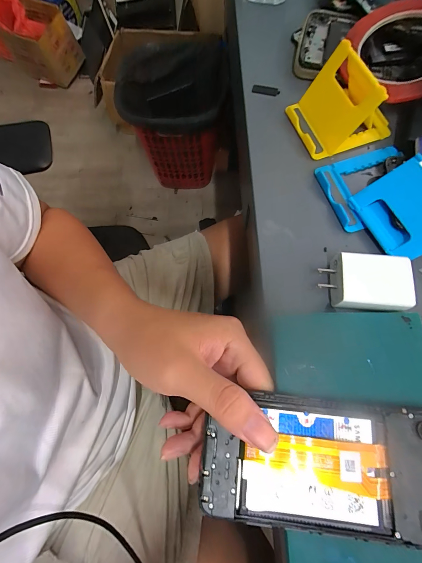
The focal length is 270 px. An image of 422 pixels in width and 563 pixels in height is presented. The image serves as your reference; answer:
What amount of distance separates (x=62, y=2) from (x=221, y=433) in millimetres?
1838

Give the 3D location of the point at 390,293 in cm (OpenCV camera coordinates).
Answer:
(12.9, 0.8, 19.3)

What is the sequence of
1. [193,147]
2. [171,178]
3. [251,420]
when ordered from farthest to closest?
[171,178], [193,147], [251,420]

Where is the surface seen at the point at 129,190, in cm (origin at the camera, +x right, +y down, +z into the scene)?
(-34.2, -37.9, 111.8)

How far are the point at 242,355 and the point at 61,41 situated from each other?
1650 millimetres

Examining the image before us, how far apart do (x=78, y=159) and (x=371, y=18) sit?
3.869ft

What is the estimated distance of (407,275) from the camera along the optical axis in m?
0.195

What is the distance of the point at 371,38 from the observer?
26.5cm

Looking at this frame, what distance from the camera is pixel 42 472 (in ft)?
0.840

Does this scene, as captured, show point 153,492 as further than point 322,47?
Yes

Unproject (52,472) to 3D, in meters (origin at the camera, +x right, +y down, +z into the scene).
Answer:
(-0.163, 0.196, 0.275)

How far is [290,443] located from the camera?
0.543 ft

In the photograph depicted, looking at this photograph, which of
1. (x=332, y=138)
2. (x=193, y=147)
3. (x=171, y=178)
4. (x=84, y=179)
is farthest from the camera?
(x=84, y=179)

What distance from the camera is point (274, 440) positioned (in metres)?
0.150

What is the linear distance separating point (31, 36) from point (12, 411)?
61.54 inches

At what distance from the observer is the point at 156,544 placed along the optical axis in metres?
0.341

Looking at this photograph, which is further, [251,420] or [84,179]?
[84,179]

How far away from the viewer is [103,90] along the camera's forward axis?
102.3 cm

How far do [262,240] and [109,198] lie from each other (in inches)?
40.95

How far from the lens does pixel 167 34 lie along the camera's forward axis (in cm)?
101.0

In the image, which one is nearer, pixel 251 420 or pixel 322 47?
pixel 251 420

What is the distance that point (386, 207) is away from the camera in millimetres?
224

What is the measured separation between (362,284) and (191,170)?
0.889 metres
